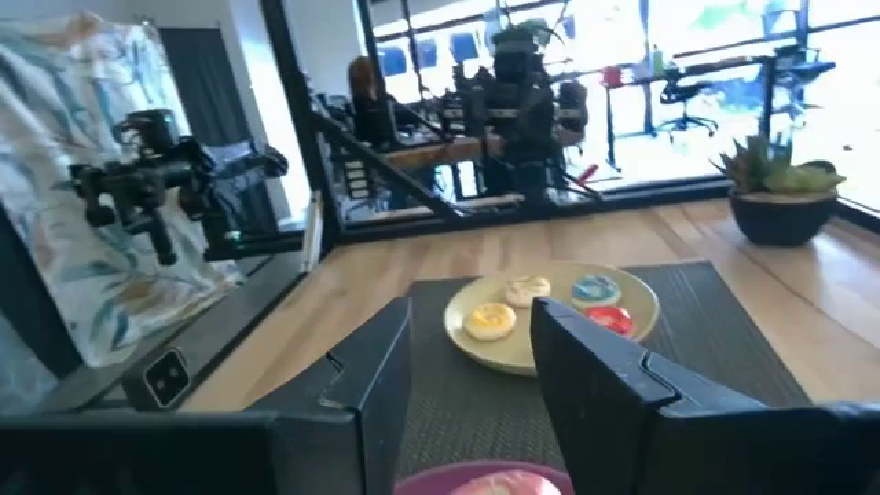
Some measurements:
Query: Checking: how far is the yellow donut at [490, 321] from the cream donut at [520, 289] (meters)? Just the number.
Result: 0.064
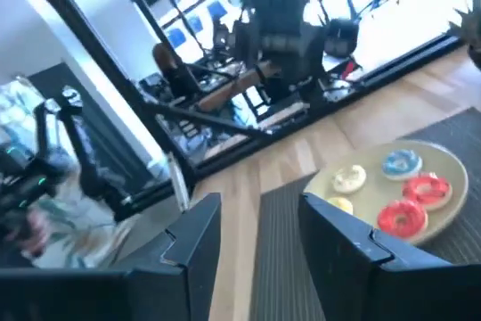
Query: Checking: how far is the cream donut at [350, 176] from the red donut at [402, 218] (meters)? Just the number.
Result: 0.115
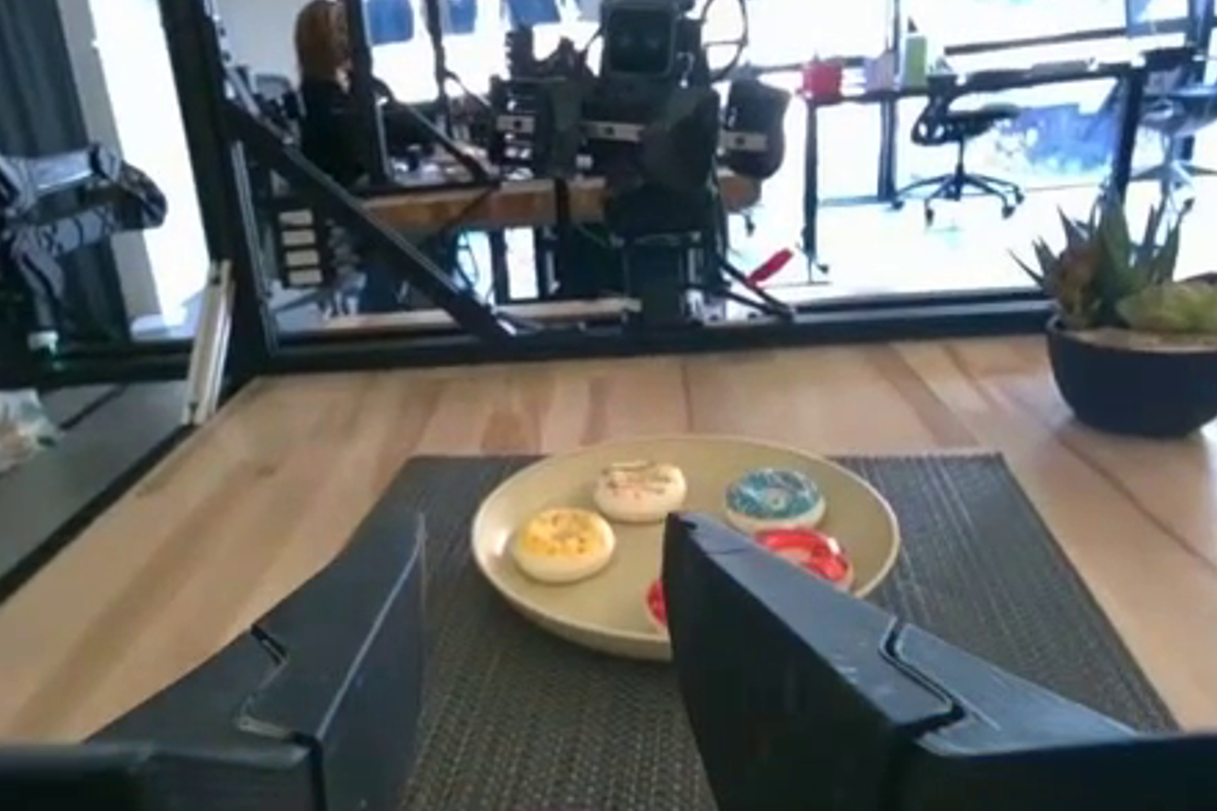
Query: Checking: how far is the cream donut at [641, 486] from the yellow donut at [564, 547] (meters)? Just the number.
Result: 0.069
